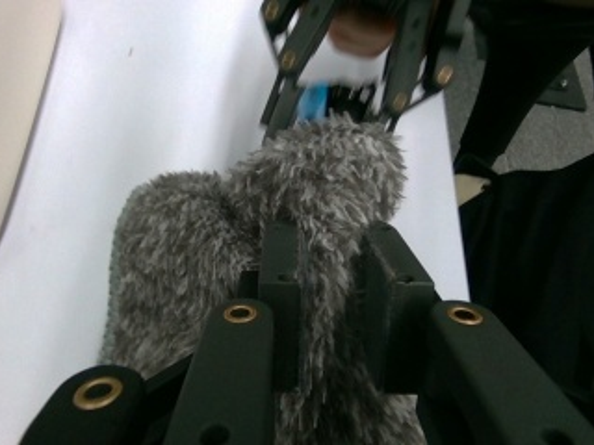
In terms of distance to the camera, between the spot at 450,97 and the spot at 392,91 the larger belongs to the spot at 450,97.
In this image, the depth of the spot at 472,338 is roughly 63 millimeters.
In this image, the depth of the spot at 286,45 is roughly 174 millimeters.
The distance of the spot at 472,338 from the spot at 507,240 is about 333 millimeters.
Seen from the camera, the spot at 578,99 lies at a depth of 1288 millimeters.
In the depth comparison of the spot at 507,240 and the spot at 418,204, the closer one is the spot at 418,204.
